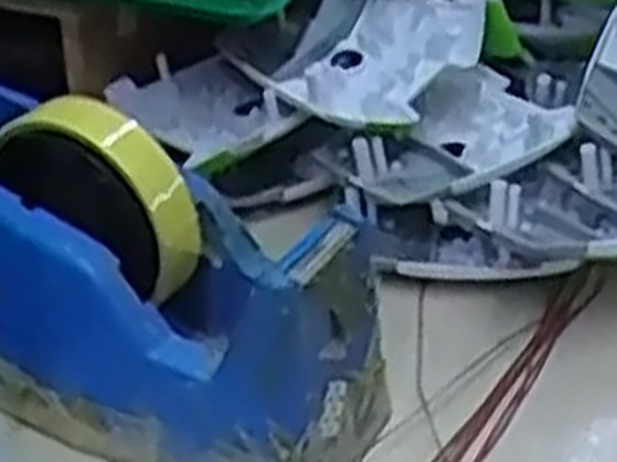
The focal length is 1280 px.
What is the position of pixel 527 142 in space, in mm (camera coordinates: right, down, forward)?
(94, -38, 546)

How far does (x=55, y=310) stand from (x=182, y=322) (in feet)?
0.223

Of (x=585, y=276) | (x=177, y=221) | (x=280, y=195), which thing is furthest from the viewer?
(x=280, y=195)

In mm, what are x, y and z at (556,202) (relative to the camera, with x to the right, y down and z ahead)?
(107, -12, 544)

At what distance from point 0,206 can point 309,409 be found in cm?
12.7

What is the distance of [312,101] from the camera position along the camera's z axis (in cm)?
55.3

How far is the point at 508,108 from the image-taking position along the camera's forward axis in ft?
1.922

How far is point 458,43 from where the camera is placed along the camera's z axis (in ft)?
1.889

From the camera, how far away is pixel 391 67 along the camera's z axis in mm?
578

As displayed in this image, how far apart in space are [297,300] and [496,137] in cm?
19.4

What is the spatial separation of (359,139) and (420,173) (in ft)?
0.116

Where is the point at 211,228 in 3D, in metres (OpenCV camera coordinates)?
(-0.035, -0.001, 0.473)

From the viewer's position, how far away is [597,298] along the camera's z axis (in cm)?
53.4

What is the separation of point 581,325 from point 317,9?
0.652ft

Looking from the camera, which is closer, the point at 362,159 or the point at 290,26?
the point at 362,159

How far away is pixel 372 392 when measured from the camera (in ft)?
1.519

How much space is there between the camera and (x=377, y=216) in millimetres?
559

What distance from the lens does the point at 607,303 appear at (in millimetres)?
536

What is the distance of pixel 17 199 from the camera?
1.474 ft

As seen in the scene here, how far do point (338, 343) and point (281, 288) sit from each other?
0.133 ft

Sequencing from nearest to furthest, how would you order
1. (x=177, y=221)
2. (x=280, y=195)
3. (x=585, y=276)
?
(x=177, y=221) → (x=585, y=276) → (x=280, y=195)

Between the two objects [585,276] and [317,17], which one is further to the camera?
[317,17]

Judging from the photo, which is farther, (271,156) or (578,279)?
(271,156)
